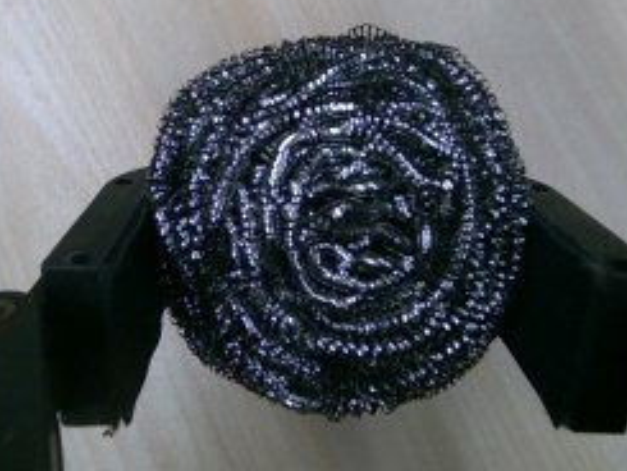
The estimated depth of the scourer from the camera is 64 mm.
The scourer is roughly 45 mm across.
